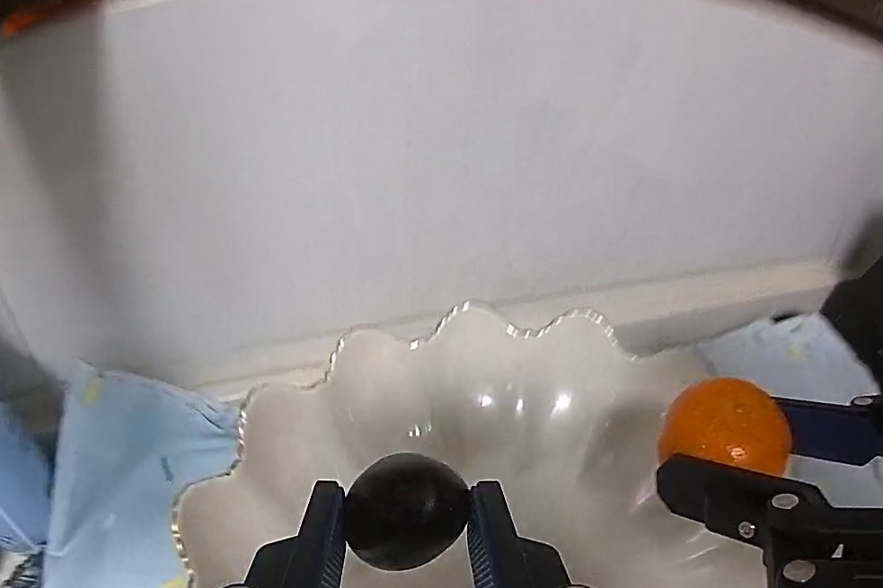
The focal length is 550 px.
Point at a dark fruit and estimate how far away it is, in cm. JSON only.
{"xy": [409, 510], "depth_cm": 11.2}
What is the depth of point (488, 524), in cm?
10.2
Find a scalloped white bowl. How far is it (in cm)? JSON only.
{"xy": [503, 393], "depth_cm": 28.8}
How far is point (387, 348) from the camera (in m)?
0.28
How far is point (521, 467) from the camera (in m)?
0.28
